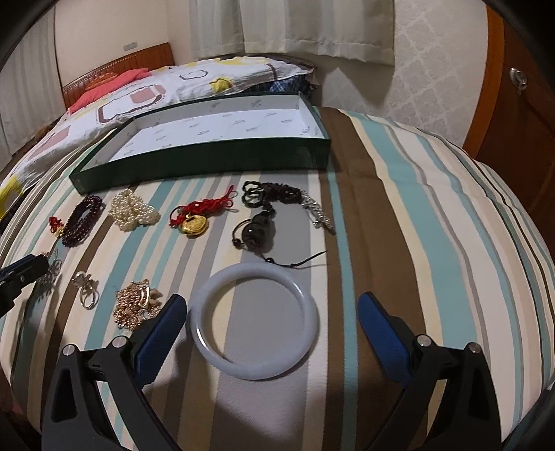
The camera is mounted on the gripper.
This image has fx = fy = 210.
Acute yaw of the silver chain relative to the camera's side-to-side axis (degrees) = 61
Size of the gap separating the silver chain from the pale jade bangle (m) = 0.045
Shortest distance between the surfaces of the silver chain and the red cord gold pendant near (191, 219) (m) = 0.053
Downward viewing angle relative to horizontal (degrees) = 48
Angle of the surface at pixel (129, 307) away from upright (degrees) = 82
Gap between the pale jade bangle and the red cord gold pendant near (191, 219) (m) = 0.039
